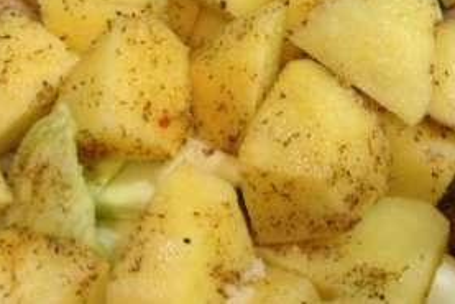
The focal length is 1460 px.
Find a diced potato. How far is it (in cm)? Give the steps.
Position in the image: (311, 158)
Opposite edges: (296, 240), (326, 71)
Apparent span = √((326 − 296)² + (240 − 71)²) = 172 px
Physical span ≈ 5.0 cm
Depth = focal length × physical span ÷ apparent span = 1460 × 5.0 ÷ 172 = 42.4 cm
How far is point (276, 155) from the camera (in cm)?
42.5
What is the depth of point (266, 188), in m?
0.427
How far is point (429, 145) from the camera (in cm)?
44.4
